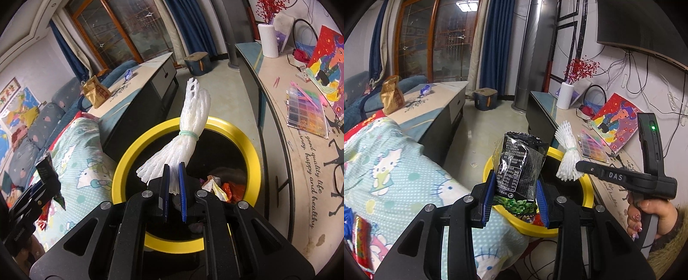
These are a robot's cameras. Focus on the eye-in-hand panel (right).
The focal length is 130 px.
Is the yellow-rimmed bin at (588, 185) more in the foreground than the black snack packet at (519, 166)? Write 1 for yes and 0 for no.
0
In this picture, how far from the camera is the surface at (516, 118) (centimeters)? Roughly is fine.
165
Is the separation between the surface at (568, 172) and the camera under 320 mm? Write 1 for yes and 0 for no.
1
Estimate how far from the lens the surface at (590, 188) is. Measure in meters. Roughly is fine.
0.28
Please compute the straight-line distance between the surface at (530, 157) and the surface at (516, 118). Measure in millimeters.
1577
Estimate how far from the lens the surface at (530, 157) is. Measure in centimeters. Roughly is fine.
11
